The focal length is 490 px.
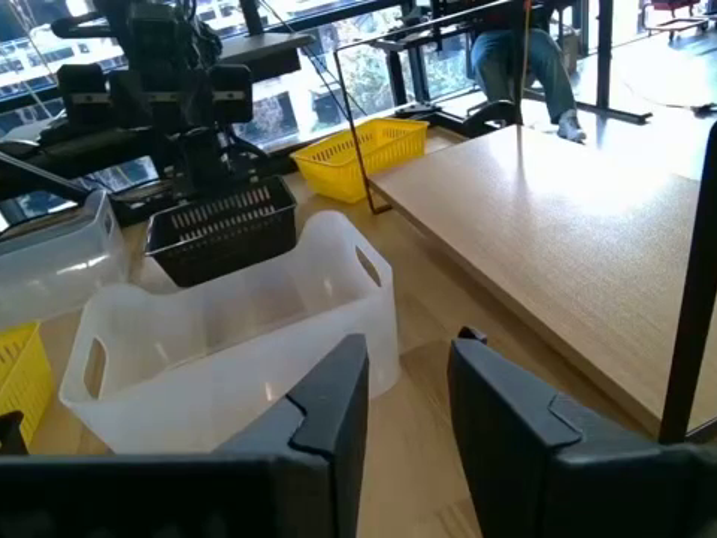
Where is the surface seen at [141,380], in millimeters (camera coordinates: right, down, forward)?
(-169, 87, 377)

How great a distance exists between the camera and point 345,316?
0.899 feet

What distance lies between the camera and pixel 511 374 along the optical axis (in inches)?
3.25

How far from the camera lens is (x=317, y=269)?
1.377 feet

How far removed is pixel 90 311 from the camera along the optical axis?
333 mm

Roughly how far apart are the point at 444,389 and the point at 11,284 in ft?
1.719

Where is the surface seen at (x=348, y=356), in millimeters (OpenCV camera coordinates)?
(-2, 16, 90)

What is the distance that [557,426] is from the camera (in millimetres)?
64

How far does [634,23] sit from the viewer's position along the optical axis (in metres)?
3.779

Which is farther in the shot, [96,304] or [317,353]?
[96,304]

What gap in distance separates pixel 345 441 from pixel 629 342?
239 millimetres

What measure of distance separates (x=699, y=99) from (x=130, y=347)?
11.591ft

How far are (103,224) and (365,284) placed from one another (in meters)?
0.347

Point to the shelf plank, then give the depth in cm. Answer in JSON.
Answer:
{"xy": [580, 224], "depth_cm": 37.2}

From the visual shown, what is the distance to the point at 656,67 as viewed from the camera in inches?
139.55

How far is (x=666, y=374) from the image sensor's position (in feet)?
0.757

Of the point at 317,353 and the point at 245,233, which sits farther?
the point at 245,233

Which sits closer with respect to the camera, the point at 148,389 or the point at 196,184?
the point at 148,389
